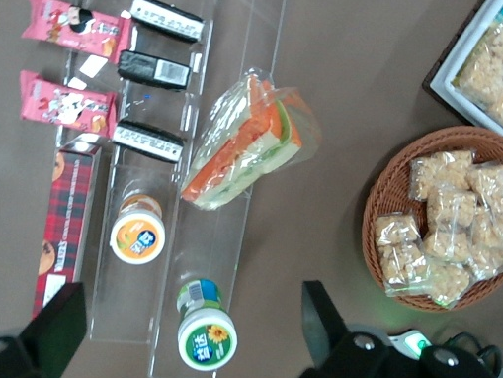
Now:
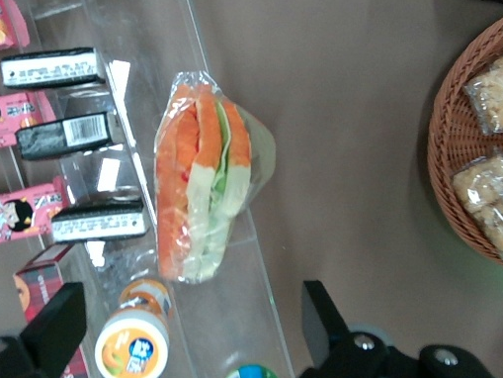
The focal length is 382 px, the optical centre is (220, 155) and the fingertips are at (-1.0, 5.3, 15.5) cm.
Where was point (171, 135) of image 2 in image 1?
[261, 108]
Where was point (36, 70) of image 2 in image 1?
[157, 15]
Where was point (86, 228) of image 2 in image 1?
[139, 140]
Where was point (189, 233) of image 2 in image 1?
[227, 172]
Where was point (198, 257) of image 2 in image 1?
[216, 192]
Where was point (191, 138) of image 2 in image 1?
[267, 115]
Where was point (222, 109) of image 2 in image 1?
[282, 106]
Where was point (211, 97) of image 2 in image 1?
[273, 94]
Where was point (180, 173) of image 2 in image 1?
[254, 132]
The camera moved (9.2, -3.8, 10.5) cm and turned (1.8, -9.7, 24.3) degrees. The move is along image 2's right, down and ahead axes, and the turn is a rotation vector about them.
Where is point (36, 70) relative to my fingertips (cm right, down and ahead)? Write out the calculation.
In image 1: (157, 15)
Lens distortion: small
Corrected for the turn = (157, 15) rotated by (-1.8, 9.7, -24.3) degrees = (173, 55)
Disparity in x = 173 − 36 = 137 px
Pixels from centre = 173 − 220 = -47 px
Depth = (focal length × move right − pixels from centre × move ahead) ÷ disparity = (382 × 9.2 − (-47) × 10.5) ÷ 137 = (3514.4 − (-493.5)) ÷ 137 = 4007.9 ÷ 137 = 29.3 cm
Right of the camera ≈ -14.3 cm
Down from the camera ≈ -6.5 cm
Offset = (right, down, depth) − fingertips = (-14.3, -6.5, 29.3) − (-1.0, 5.3, 15.5) = (-13.3, -11.8, 13.8) cm
Would closing now pinch that exact spot? no
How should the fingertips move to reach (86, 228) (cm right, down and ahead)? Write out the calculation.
In image 1: (139, 140)
Lens distortion: small
Corrected for the turn = (139, 140) rotated by (-1.8, 9.7, -24.3) degrees = (206, 172)
Disparity in x = 206 − 86 = 120 px
Pixels from centre = 206 − 220 = -14 px
Depth = (focal length × move right − pixels from centre × move ahead) ÷ disparity = (382 × 9.2 − (-14) × 10.5) ÷ 120 = (3514.4 − (-147)) ÷ 120 = 3661.4 ÷ 120 = 30.5 cm
Right of the camera = (x − centre x) × depth ÷ focal length = (86 − 220) × 30.5 ÷ 382 = -10.7 cm
Down from the camera = (y − centre y) × depth ÷ focal length = (228 − 155) × 30.5 ÷ 382 = 5.8 cm
Offset = (right, down, depth) − fingertips = (-10.7, 5.8, 30.5) − (-1.0, 5.3, 15.5) = (-9.7, 0.5, 15.0) cm
Would closing now pinch that exact spot? no
